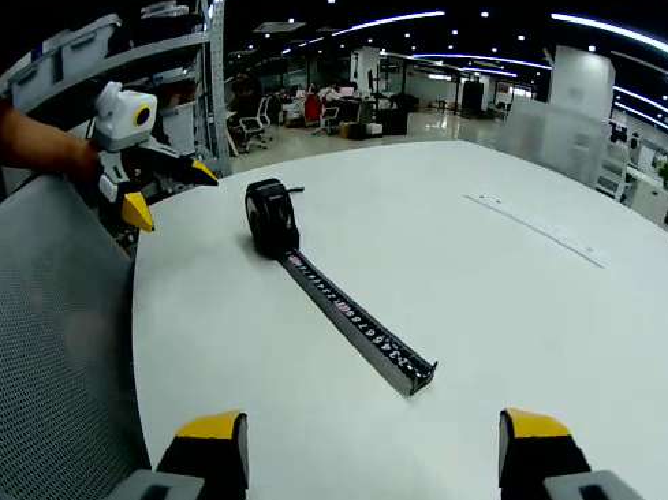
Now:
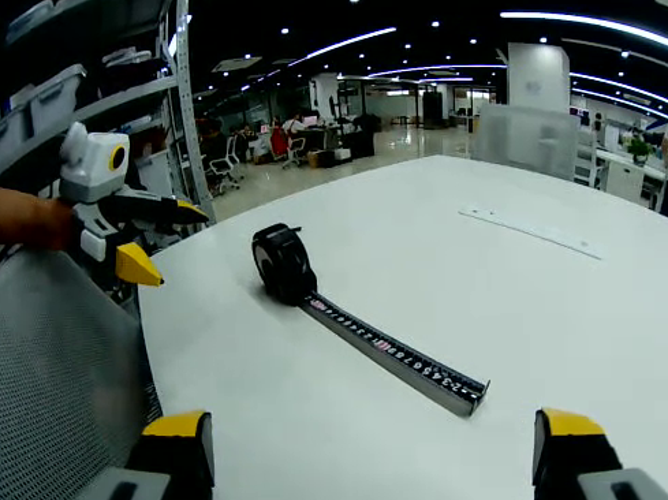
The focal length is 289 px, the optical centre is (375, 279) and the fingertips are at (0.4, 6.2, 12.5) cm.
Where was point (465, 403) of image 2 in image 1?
[406, 380]
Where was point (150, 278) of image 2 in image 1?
[145, 224]
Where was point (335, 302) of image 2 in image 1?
[311, 260]
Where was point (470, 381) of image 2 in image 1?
[418, 359]
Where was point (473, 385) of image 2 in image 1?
[420, 363]
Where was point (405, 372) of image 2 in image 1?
[356, 337]
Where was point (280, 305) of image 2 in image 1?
[261, 257]
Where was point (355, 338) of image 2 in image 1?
[321, 296]
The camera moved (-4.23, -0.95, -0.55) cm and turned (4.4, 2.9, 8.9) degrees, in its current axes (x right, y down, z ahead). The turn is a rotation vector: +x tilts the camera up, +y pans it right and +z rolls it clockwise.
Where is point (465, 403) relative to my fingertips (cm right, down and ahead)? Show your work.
Same point in image 1: (406, 380)
Lens distortion: too large to triangulate
Depth by eye ≈ 19.8 cm
Right of the camera ≈ 6.8 cm
Down from the camera ≈ 9.4 cm
From the fingertips = (right, down, depth) - fingertips = (6.8, 9.4, 19.8) - (0.4, 6.2, 12.5) = (6.4, 3.2, 7.3) cm
Between the fingers? no
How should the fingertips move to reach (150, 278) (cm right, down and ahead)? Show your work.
Same point in image 1: (145, 224)
Lens distortion: too large to triangulate
Depth by eye ≈ 15.9 cm
Right of the camera ≈ -15.9 cm
Down from the camera ≈ -0.1 cm
From the fingertips = (right, down, depth) - fingertips = (-15.9, -0.1, 15.9) - (0.4, 6.2, 12.5) = (-16.3, -6.3, 3.4) cm
Between the fingers? no
